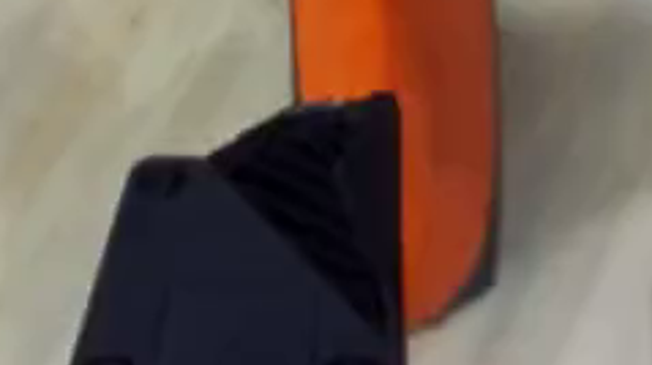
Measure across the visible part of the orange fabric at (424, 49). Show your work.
Physical size: about 8.0 cm
Edge pixels: (295, 57), (494, 46)
Apparent size = sqrt((494 - 295)^2 + (57 - 46)^2) = 199 px
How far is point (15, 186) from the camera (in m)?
0.43
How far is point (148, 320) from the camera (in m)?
0.10
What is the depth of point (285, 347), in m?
0.10
